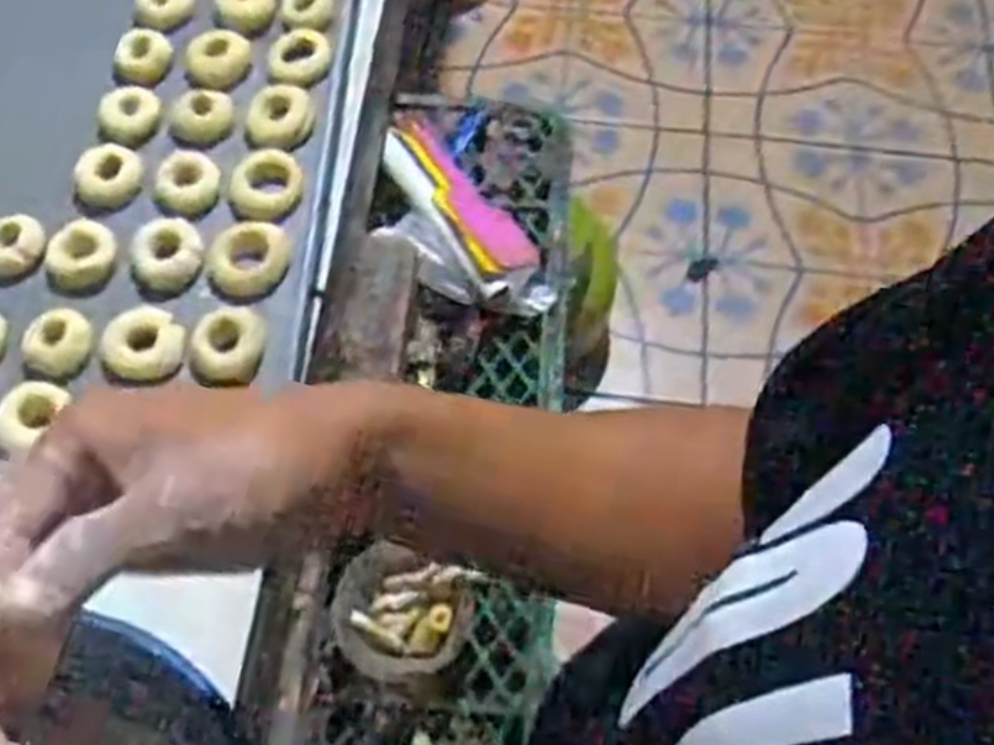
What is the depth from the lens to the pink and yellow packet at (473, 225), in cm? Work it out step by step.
Edge pixels: (388, 127), (545, 312)
Actual size across the view ≈ 19.1 cm
Apparent size = √((545 − 388)² + (312 − 127)²) = 243 px
Focal length ≈ 1110 px
Depth = focal length × actual size ÷ apparent size = 1110 × 19.1 ÷ 243 = 87.2 cm
